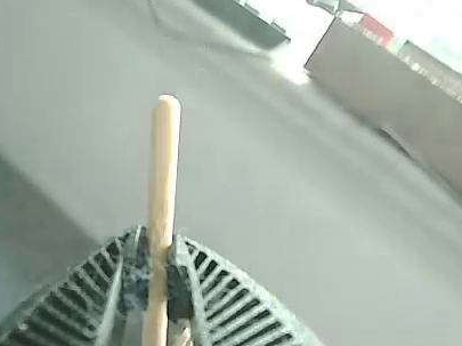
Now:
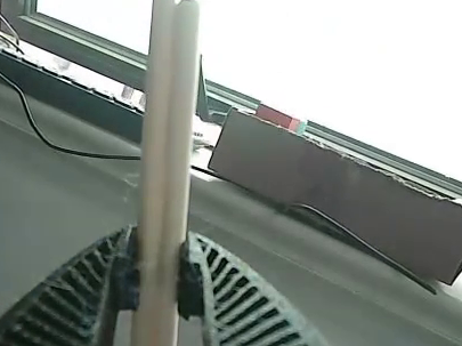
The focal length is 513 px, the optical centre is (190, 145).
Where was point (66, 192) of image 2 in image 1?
[169, 66]
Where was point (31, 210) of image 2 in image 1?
[136, 77]
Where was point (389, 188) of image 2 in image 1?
out of view
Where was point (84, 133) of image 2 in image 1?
[194, 16]
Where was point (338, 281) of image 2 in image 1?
[398, 193]
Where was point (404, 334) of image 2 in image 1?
[447, 249]
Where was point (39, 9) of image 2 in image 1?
out of view
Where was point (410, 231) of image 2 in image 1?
out of view
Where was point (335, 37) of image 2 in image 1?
out of view
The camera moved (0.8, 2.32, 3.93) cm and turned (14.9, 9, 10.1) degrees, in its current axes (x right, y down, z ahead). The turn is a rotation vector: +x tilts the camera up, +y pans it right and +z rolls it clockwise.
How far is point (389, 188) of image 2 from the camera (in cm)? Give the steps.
Same point in image 1: out of view, so can't triangulate
Depth by eye ≈ 33.9 cm
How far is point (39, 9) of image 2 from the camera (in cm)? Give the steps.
Same point in image 1: out of view, so can't triangulate
Depth by eye ≈ 89.2 cm
